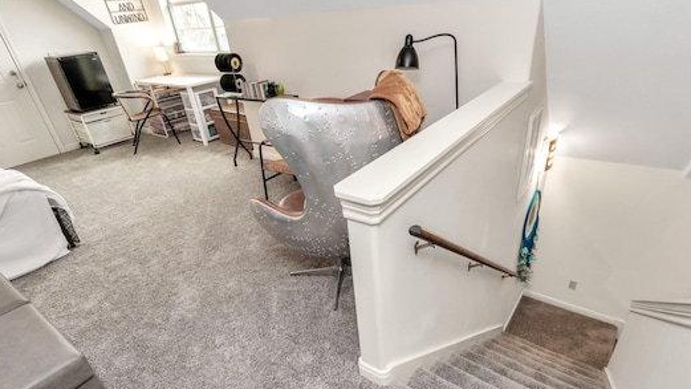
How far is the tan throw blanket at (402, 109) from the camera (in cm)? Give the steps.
Edges: (377, 75), (421, 128)
Actual size ≈ 32.1 cm
Size in the image = √((421 − 377)² + (128 − 75)²) = 69 px
Focal length ≈ 380 px
Distance = focal length × actual size / size in the image = 380 × 32.1 / 69 = 176.8 cm
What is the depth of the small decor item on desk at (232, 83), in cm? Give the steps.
Edges: (219, 81), (245, 81)
Actual size ≈ 28.2 cm
Size in the image = 245 − 219 = 26 px
Distance = focal length × actual size / size in the image = 380 × 28.2 / 26 = 412.2 cm
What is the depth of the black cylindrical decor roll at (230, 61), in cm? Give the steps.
Edges: (214, 63), (242, 63)
Actual size ≈ 29.8 cm
Size in the image = 242 − 214 = 28 px
Distance = focal length × actual size / size in the image = 380 × 29.8 / 28 = 404.4 cm
